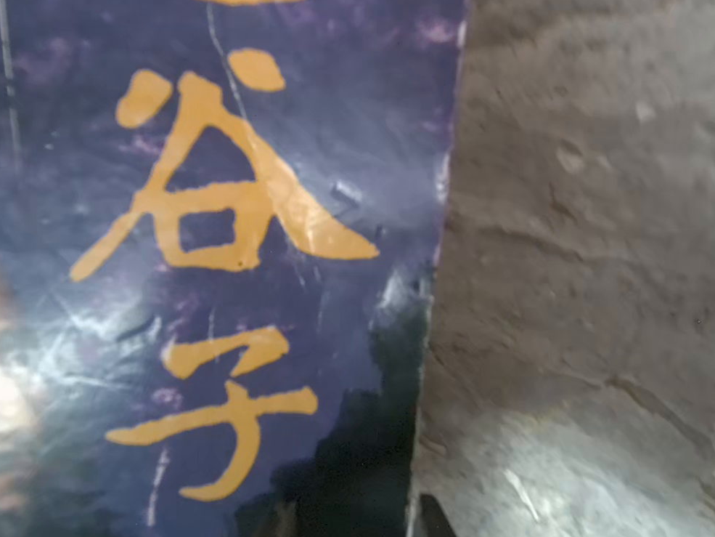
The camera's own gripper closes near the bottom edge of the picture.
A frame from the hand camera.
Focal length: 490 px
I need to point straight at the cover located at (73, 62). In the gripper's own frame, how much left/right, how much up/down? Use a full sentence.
In the gripper's frame, pointing the fingers straight at the cover located at (73, 62) calls for a shift of 4.6 cm to the left and 7.8 cm up.
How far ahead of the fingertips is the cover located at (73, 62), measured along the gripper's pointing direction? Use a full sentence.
Depth-wise, along the approach, the cover located at (73, 62) lies in front of the fingers by 1.9 cm.
